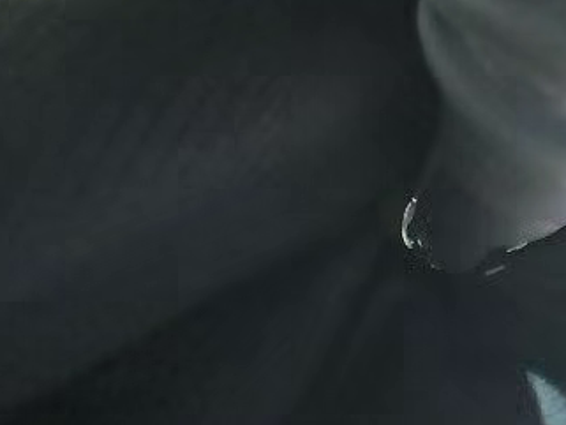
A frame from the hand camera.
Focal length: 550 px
Query: Estimate how far from the lens pixel (29, 22) is.
Result: 6.4 centimetres
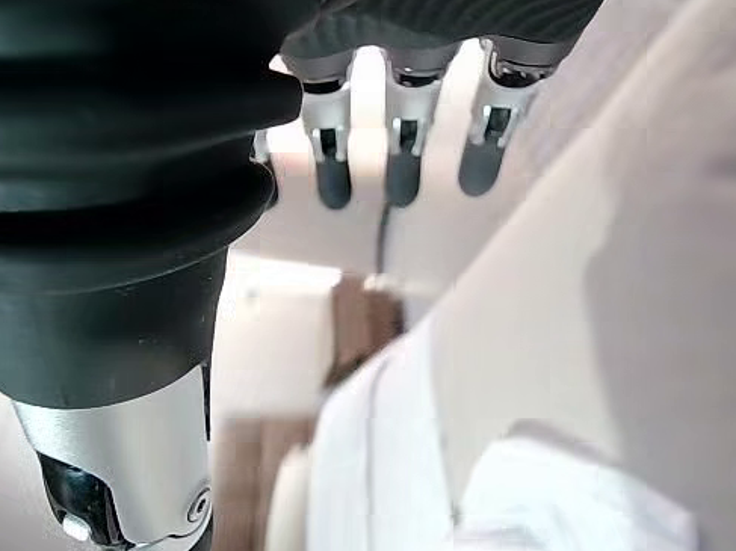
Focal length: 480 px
Query: Estimate how far from the lens pixel (567, 293) is.
Result: 51.3 centimetres
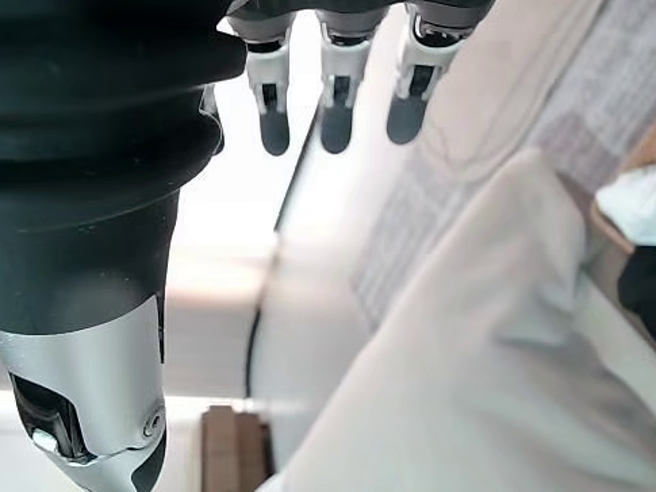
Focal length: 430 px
Query: Estimate how far from the lens pixel (445, 371) is.
Result: 50.8 centimetres
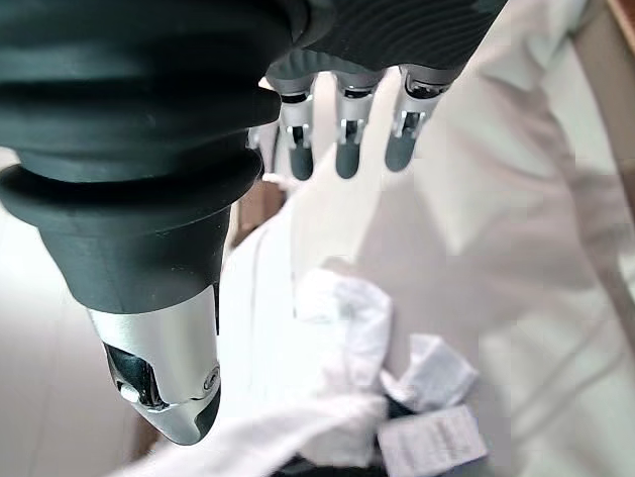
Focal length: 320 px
Query: Estimate how far from the lens pixel (155, 381) is.
Result: 7.1 centimetres
